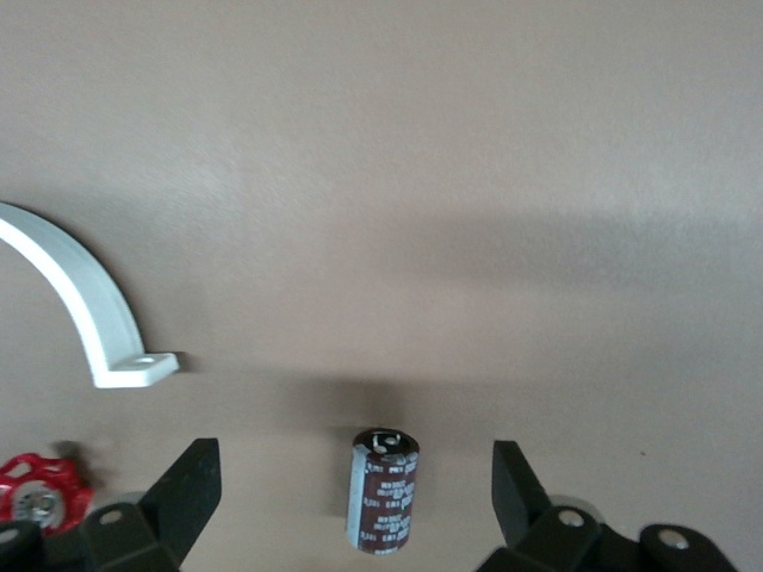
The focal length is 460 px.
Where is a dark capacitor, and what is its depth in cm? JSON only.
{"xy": [384, 491], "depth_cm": 19.6}
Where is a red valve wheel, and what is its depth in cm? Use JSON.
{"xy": [42, 489], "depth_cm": 20.9}
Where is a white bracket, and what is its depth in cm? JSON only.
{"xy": [84, 299], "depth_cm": 19.4}
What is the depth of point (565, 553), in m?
0.092
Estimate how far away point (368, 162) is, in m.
0.204
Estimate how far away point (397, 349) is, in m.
0.217
